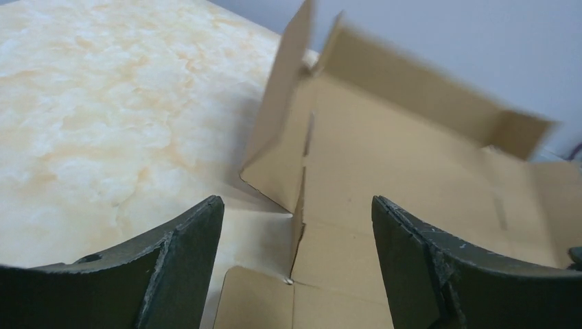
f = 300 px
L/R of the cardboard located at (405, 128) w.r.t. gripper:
right
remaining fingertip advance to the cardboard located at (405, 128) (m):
0.201
